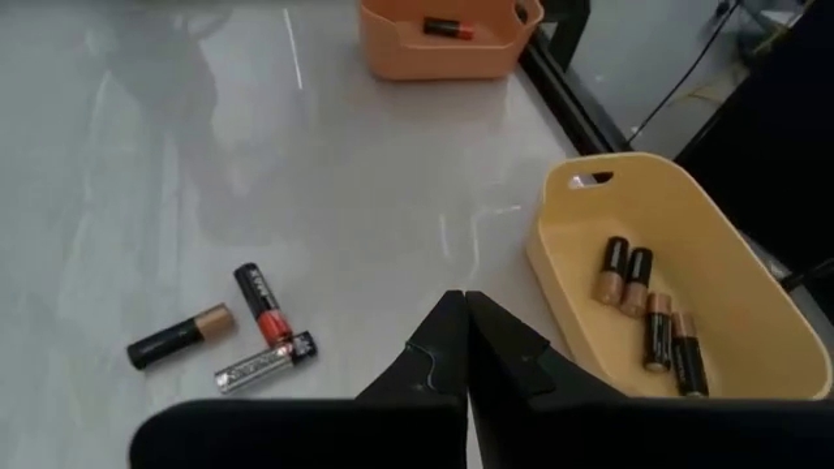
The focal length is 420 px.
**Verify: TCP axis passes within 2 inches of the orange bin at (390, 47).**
no

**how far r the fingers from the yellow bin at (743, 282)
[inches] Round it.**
8

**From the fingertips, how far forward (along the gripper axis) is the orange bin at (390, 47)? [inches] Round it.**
11

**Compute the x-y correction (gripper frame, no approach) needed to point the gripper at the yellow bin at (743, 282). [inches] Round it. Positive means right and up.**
(7, -2)

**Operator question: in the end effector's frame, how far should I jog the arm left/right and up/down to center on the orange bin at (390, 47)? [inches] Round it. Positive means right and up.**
(-1, 3)

